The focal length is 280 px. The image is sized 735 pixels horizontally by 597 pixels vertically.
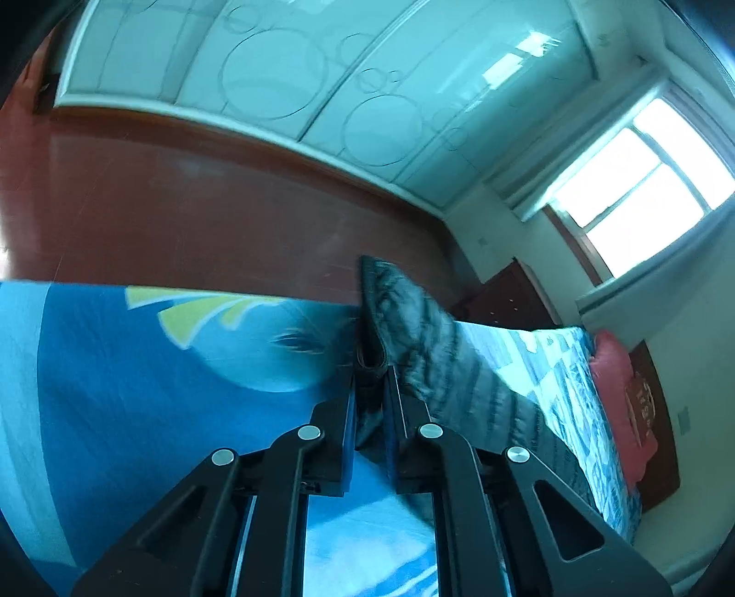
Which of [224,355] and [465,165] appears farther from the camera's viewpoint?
[465,165]

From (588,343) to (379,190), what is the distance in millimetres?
1617

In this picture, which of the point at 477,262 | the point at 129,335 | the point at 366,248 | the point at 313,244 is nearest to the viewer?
the point at 129,335

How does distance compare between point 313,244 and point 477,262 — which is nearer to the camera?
point 313,244

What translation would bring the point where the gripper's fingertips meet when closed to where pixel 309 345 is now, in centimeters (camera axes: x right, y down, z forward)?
(-3.1, -1.5, 1.7)

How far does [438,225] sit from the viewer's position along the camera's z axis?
2.21 metres

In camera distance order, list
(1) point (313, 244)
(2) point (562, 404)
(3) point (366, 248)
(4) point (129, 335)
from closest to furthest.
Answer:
(4) point (129, 335) → (2) point (562, 404) → (1) point (313, 244) → (3) point (366, 248)

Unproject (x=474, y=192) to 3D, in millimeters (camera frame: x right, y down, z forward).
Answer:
(843, -921, 2021)

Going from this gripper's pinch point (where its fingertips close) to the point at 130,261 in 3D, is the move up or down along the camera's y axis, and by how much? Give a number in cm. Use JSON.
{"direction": "up", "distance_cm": 16.9}

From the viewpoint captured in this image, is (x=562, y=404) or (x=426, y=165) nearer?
(x=562, y=404)

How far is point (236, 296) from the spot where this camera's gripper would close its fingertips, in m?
0.08

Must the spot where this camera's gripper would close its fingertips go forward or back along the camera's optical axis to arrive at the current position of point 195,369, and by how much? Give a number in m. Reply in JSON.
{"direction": "back", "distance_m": 0.027}

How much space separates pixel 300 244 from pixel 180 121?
3.159 feet

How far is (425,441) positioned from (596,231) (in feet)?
7.18

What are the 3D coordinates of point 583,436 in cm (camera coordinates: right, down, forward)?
(49.9, 30.0, 46.3)

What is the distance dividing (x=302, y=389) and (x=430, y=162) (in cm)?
195.6

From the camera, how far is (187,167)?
3.014 ft

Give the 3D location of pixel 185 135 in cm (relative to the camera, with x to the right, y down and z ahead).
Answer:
(-91.4, -85.6, 99.2)

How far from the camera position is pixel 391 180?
70.69 inches

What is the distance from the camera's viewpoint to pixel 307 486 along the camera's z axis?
0.06 m

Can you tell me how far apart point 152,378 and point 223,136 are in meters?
1.54

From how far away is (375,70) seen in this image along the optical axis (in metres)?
1.04

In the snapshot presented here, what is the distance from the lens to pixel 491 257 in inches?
75.27

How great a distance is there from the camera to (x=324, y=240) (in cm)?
124.6

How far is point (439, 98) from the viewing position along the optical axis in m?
1.27

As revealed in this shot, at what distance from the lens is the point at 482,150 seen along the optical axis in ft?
5.66

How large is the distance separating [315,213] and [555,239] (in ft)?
5.07
